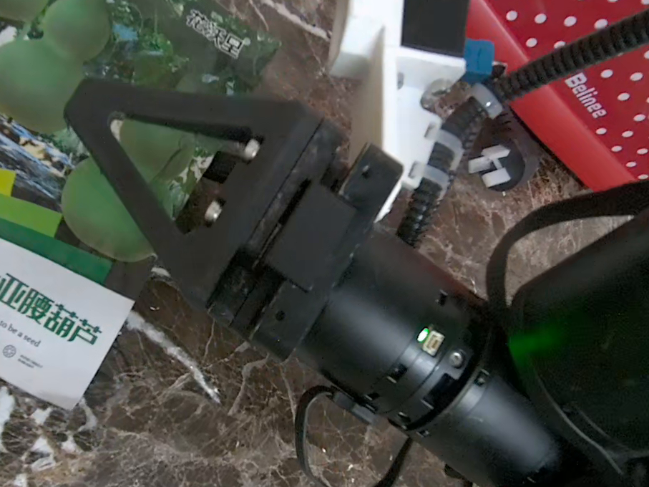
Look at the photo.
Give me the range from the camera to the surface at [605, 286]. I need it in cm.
approximately 13.2 cm
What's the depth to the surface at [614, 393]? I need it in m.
approximately 0.131 m
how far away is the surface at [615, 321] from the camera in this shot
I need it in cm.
approximately 12.9 cm
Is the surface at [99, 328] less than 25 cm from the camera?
yes
